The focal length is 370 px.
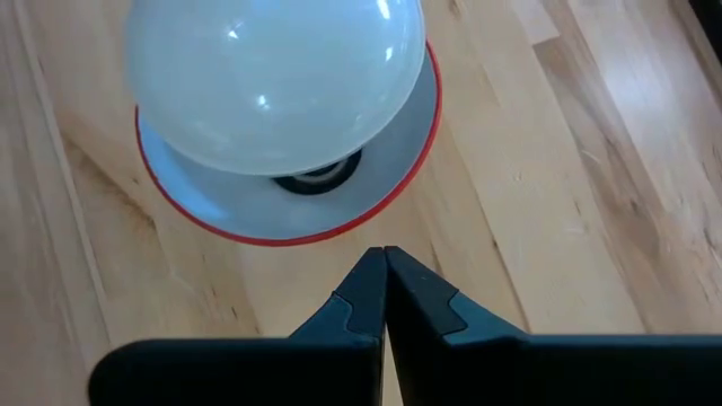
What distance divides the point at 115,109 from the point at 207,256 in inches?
5.23

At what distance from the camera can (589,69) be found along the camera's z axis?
0.302 meters

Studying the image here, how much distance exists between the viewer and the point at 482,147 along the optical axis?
0.942 feet

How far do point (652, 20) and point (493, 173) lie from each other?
0.200m

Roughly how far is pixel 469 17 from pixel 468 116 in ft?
0.284

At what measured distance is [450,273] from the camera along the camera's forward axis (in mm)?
273

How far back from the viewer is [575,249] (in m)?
0.280

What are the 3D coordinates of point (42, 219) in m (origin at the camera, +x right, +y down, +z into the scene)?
(-0.228, 0.011, 0.262)

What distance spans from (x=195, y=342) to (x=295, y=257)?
23.5 centimetres

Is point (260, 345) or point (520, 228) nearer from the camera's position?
point (260, 345)

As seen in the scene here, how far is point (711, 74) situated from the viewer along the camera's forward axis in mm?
308

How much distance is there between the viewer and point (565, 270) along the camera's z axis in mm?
278

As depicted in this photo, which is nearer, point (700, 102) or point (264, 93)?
point (264, 93)

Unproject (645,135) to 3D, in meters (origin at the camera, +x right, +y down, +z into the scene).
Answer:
(0.235, -0.055, 0.297)

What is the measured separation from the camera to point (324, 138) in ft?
0.374

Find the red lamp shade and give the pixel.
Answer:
(388, 186)

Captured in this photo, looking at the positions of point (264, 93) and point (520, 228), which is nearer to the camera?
point (264, 93)

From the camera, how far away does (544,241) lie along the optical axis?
0.918 ft
